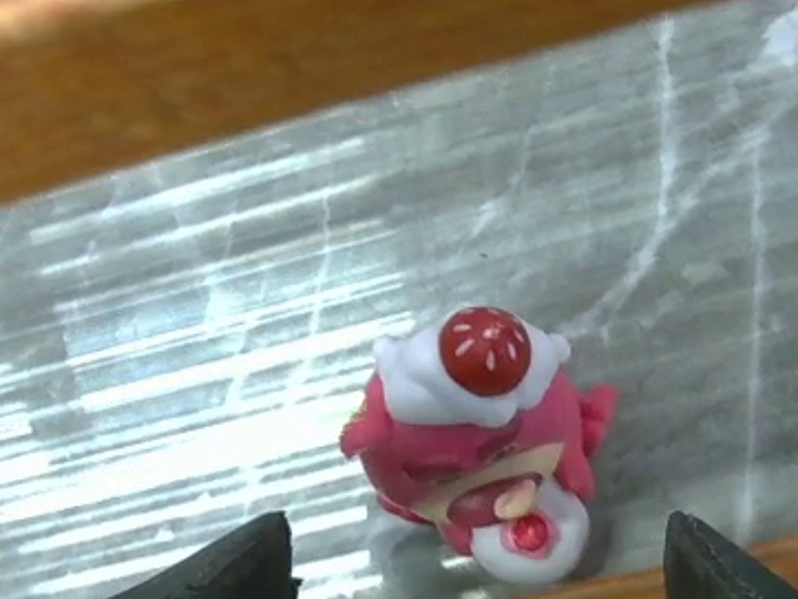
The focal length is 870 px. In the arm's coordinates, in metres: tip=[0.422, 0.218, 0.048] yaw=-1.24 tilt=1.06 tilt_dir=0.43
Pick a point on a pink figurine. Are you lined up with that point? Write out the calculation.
Pink figurine: pixel (474, 434)
Where the gripper would land if lowered vertically: (476, 538)
Gap right in the image ≈ 0.005 m
Gap up in the image ≈ 0.014 m
Image right, in the arm's axes = (cos(yaw), sin(yaw)) = (cos(-1.24), sin(-1.24)) = (0.325, -0.946)
Image up, in the arm's axes = (-sin(yaw), cos(yaw)) = (0.946, 0.325)
Move = gap right × image right + gap up × image up = 0.005 × (0.325, -0.946) + 0.014 × (0.946, 0.325) = (0.015, 0.000) m
Target = tip + move = (0.422, 0.218) + (0.015, 0.000) = (0.437, 0.218) m
Length of the move = √(0.015² + 0.000²) = 0.015 m
Lined up (within 0.02 m)? 0.015 < 0.02, so yes
